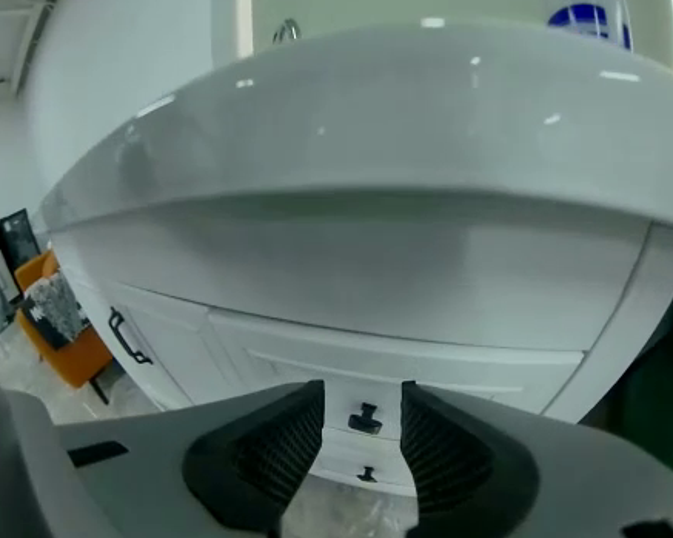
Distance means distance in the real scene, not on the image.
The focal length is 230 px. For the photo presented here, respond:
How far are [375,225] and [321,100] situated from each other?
0.057m

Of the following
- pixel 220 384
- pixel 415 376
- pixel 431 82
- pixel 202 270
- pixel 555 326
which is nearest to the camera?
pixel 431 82

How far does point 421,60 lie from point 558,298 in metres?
0.126

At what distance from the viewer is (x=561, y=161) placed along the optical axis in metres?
0.059

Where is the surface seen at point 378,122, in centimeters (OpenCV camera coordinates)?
(1.5, -5.5, 7.7)

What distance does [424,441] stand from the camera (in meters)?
0.076

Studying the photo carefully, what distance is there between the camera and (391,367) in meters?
0.149

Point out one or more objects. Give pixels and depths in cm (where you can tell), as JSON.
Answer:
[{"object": "counter", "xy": [421, 161]}, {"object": "dark handle", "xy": [123, 338]}, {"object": "drawer", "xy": [485, 364], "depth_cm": 12.1}]

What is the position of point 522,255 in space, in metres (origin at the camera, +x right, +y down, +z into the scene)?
(0.084, -0.006, 0.084)

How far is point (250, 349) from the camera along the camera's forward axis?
7.86 inches

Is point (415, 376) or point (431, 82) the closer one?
point (431, 82)

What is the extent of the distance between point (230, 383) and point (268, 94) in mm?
313

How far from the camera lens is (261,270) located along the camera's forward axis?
0.148 meters

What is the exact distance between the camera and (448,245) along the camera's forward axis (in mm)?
96

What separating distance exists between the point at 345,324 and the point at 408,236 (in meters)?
0.075

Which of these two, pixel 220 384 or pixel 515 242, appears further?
pixel 220 384

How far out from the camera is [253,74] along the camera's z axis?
79 mm

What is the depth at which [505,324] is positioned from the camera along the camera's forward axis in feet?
0.349
